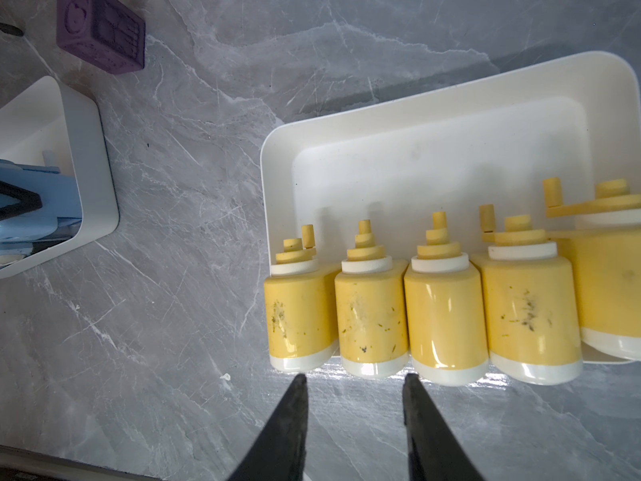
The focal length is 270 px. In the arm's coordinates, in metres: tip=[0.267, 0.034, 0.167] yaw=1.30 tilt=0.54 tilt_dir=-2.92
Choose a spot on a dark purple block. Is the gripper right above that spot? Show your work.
Dark purple block: pixel (101, 32)
Spot straight below the gripper: (390, 324)
Gap right in the image ≈ -0.323 m
Gap up in the image ≈ 0.256 m
Image right, in the arm's axes = (cos(yaw), sin(yaw)) = (cos(1.30), sin(1.30)) = (0.267, 0.964)
Image up, in the arm's axes = (-sin(yaw), cos(yaw)) = (-0.964, 0.267)
Move = gap right × image right + gap up × image up = -0.323 × (0.267, 0.964) + 0.256 × (-0.964, 0.267) = (-0.333, -0.243) m
Goal = tip + move = (0.267, 0.034) + (-0.333, -0.243) = (-0.066, -0.209) m
Length of the move = √((-0.333)² + (-0.243)²) = 0.412 m
Lined up (within 0.02 m)? 0.412 ≥ 0.02, so no
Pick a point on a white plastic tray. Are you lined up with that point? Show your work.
White plastic tray: pixel (451, 149)
Spot straight below the gripper: (390, 324)
Gap right in the image ≈ 0.040 m
Gap up in the image ≈ 0.122 m
Image right, in the arm's axes = (cos(yaw), sin(yaw)) = (cos(1.30), sin(1.30)) = (0.267, 0.964)
Image up, in the arm's axes = (-sin(yaw), cos(yaw)) = (-0.964, 0.267)
Move = gap right × image right + gap up × image up = 0.040 × (0.267, 0.964) + 0.122 × (-0.964, 0.267) = (-0.107, 0.071) m
Goal = tip + move = (0.267, 0.034) + (-0.107, 0.071) = (0.160, 0.105) m
Length of the move = √((-0.107)² + 0.071²) = 0.128 m
Lined up (within 0.02 m)? 0.128 ≥ 0.02, so no
